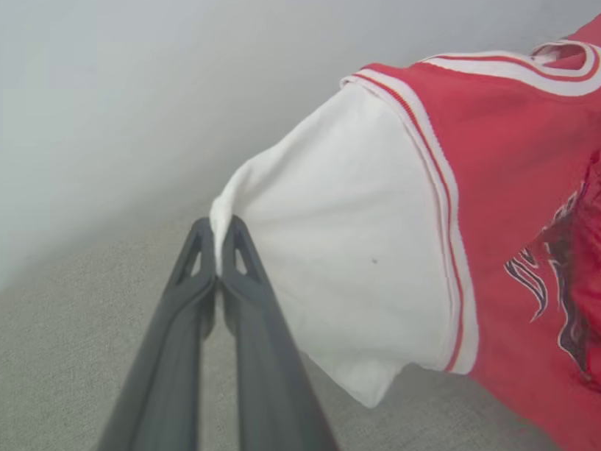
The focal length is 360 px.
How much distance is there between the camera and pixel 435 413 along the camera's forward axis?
0.280 metres

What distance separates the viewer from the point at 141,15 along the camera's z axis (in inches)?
15.88

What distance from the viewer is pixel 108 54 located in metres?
0.411

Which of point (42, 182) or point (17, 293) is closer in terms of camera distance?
point (17, 293)

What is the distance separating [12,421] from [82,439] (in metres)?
0.081

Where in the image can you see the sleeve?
(349, 242)

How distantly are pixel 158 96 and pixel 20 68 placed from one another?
17.3 cm

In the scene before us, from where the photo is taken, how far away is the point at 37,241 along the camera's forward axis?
532 millimetres

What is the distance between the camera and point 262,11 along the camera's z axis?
18.81 inches

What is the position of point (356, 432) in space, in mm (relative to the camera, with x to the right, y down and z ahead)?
(38, 146, 273)

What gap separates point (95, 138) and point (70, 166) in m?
0.059

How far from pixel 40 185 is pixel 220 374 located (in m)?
0.401

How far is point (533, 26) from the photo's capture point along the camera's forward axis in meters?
0.774

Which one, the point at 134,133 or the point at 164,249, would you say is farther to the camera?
the point at 134,133

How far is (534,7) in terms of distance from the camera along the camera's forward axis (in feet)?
2.417

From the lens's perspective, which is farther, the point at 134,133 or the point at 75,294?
the point at 134,133

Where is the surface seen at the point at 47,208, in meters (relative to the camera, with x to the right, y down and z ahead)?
(-0.390, -0.024, 0.502)

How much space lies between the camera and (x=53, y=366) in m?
0.322
